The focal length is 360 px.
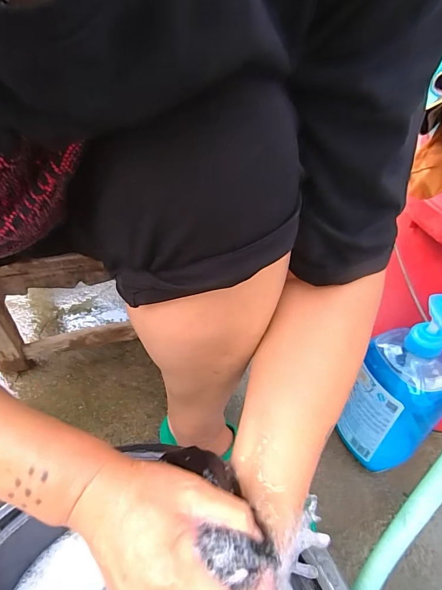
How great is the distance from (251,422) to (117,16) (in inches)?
10.35

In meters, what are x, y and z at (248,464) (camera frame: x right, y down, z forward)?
(0.021, 0.137, 0.275)

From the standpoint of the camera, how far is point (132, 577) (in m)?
0.189

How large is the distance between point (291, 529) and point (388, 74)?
0.945 ft

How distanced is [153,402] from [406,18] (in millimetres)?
566

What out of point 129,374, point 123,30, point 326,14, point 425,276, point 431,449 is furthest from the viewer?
point 129,374

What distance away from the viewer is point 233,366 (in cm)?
32.8

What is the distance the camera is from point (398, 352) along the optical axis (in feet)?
1.395

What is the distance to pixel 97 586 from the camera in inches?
14.36

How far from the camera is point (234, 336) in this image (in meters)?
0.274

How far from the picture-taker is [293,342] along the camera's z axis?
0.281 m

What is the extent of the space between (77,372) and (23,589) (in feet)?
1.165

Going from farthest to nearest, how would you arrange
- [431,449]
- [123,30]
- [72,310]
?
[72,310], [431,449], [123,30]

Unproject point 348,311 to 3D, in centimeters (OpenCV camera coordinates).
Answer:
(9.5, 1.5, 27.5)

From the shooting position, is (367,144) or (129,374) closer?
(367,144)

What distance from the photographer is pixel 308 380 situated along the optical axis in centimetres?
27.8

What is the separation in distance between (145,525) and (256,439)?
4.31 inches

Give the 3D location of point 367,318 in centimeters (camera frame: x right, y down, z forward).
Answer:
(11.3, 2.1, 28.4)

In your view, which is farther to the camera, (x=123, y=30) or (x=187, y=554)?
(x=187, y=554)

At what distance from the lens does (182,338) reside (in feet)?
0.841

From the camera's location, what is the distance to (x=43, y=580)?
0.360 m

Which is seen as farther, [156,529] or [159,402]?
[159,402]

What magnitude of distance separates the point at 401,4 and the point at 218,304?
0.535 ft
